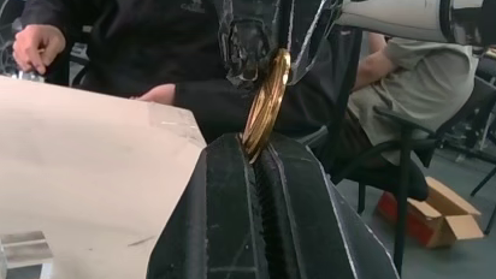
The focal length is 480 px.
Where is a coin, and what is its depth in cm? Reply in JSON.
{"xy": [265, 105], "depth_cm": 8.6}
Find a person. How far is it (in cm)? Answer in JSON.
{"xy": [136, 10], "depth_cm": 89.6}
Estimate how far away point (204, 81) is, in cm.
84.6
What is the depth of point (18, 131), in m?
0.471
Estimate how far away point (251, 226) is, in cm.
6.5
